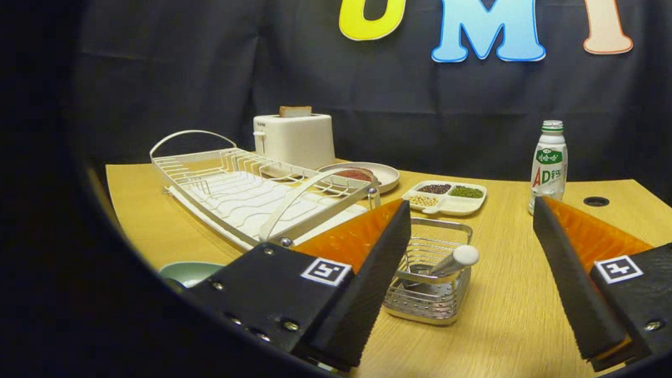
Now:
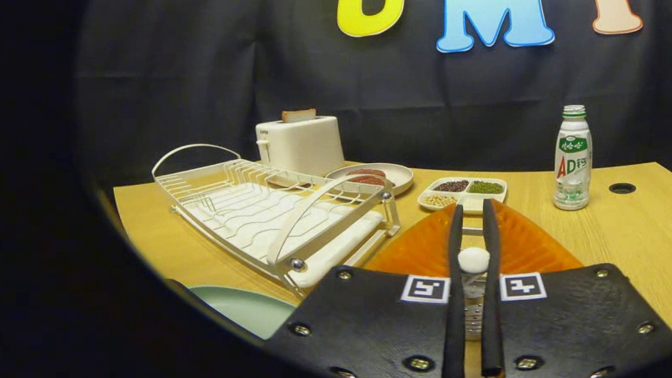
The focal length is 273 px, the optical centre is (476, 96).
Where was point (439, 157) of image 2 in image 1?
[425, 161]
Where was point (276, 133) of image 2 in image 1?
[273, 126]
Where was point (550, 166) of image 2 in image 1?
[528, 176]
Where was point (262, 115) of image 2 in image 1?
[259, 108]
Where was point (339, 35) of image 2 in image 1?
[339, 37]
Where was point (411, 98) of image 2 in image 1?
[403, 103]
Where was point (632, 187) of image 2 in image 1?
[606, 201]
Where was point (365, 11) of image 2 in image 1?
[367, 16]
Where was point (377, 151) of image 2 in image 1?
[367, 152]
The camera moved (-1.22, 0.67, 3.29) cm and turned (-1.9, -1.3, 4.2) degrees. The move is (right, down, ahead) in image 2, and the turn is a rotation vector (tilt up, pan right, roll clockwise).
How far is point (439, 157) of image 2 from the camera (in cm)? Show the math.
Match in image 1: (425, 161)
Lens distortion: too large to triangulate
Depth by eye ≈ 73.0 cm
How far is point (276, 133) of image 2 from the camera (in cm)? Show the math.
Match in image 1: (273, 126)
Lens distortion: too large to triangulate
Depth by eye ≈ 43.8 cm
